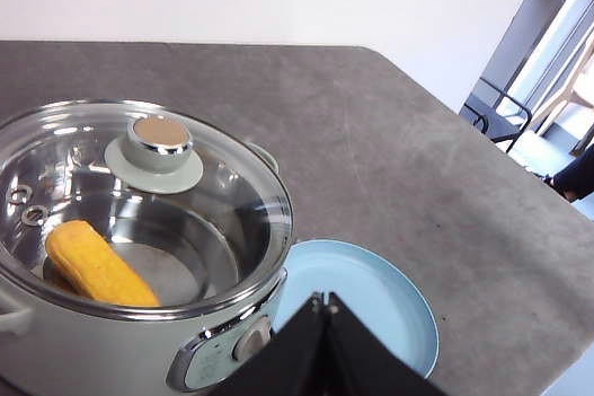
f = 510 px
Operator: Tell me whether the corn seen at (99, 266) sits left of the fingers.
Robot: Yes.
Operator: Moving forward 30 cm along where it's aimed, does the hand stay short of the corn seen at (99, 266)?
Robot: No.
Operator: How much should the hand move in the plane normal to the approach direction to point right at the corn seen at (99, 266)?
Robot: Left: 17.1 cm, down: 11.0 cm.
